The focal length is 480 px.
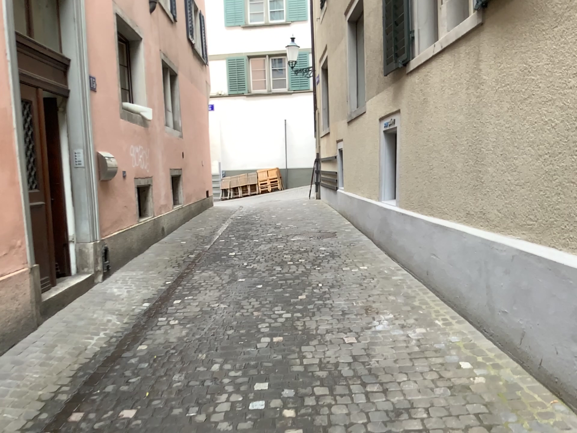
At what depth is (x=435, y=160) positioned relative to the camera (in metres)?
4.56

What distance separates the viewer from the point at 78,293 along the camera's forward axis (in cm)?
485

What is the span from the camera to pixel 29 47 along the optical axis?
13.8 feet

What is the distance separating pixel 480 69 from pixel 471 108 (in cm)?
30

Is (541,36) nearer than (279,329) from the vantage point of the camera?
Yes

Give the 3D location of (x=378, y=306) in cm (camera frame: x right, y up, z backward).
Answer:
(85, -81, -430)

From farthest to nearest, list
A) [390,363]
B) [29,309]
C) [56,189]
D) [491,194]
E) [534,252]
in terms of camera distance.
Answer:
1. [56,189]
2. [29,309]
3. [491,194]
4. [390,363]
5. [534,252]

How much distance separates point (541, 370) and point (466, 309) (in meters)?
1.01

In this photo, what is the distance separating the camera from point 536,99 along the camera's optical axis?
2.84 metres

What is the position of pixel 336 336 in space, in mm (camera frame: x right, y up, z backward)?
(403, -922, -3693)

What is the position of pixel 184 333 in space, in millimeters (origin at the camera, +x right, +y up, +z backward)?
(-815, -965, -3938)

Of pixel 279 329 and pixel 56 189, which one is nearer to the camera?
pixel 279 329

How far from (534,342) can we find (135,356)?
8.88 feet

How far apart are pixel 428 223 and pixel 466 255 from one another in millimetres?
930

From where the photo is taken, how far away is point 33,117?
4.27 meters

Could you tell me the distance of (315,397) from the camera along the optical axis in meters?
2.82

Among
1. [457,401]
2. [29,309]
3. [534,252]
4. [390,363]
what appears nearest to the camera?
[457,401]

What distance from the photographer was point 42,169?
176 inches

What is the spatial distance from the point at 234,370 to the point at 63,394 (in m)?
1.08

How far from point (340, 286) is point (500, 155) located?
2234mm

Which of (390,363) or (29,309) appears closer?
(390,363)

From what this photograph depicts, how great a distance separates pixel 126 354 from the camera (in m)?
3.59

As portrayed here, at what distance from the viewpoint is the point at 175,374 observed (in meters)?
3.22
